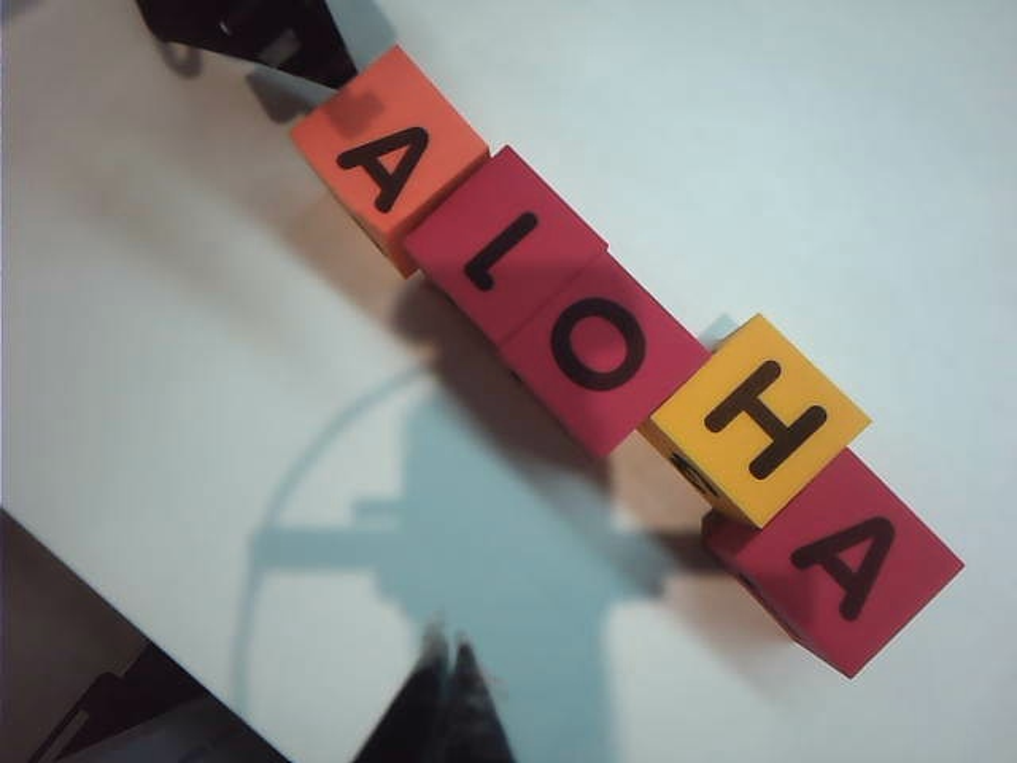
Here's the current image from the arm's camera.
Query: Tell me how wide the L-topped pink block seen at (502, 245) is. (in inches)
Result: 2.0
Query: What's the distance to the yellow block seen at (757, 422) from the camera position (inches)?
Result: 9.1
